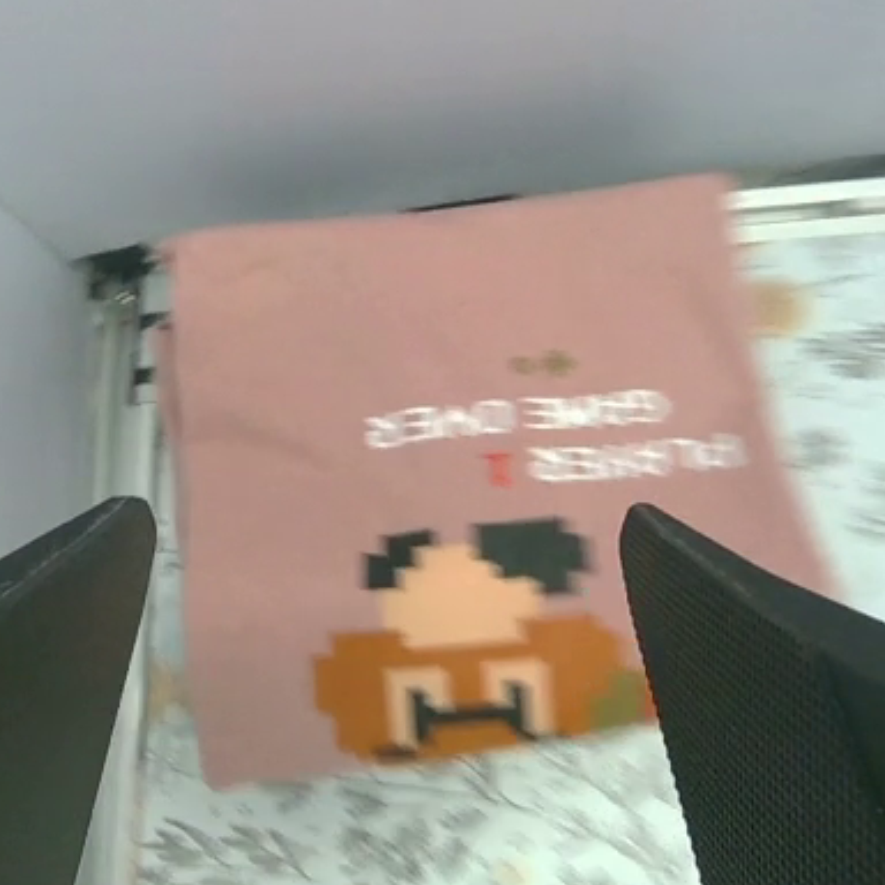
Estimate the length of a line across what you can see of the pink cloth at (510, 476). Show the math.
True size ≈ 22.8 cm
Edges: (180, 511), (776, 448)
Apparent size = √((776 - 180)² + (511 - 448)²) = 599 px
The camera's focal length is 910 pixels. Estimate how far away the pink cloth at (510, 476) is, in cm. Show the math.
Depth = focal length · true size / apparent size = 910 · 22.8 / 599 = 34.6 cm
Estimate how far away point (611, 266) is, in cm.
36.5
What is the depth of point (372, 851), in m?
0.358
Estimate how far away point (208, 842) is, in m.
0.369
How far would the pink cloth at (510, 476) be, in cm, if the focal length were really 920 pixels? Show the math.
Depth = focal length · true size / apparent size = 920 · 22.8 / 599 = 35.0 cm
